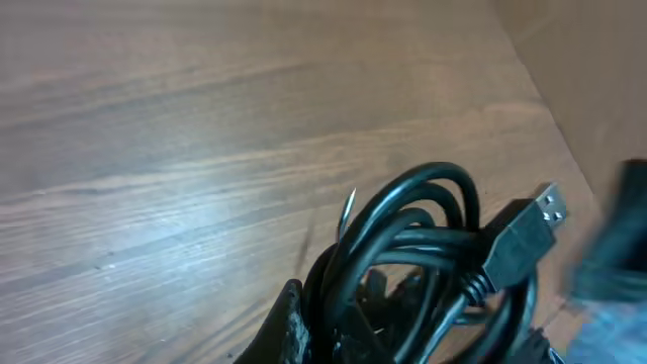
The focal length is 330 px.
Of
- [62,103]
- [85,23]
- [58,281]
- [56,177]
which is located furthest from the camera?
[85,23]

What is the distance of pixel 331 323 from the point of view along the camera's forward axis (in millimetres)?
73

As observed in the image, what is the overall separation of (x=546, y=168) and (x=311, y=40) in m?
0.549

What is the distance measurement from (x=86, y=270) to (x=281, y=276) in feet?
0.594

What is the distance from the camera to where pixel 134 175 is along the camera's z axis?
0.329 m

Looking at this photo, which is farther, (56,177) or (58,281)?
(56,177)

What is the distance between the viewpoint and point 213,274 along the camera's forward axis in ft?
1.089

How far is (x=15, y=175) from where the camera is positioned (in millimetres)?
287

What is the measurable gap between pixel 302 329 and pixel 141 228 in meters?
0.303

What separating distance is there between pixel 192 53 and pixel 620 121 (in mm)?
816

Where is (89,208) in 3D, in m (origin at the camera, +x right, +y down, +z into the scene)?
(-0.218, 0.025, 0.303)

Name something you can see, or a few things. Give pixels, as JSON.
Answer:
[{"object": "plug", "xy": [526, 232]}]

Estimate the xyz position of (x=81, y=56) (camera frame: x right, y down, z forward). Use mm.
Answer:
(-257, -134, 344)

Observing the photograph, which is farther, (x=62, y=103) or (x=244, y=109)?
(x=244, y=109)

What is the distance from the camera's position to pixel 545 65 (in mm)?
756

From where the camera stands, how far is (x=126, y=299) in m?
0.292

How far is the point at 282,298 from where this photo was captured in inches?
3.08

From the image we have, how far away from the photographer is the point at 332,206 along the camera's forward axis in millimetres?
420
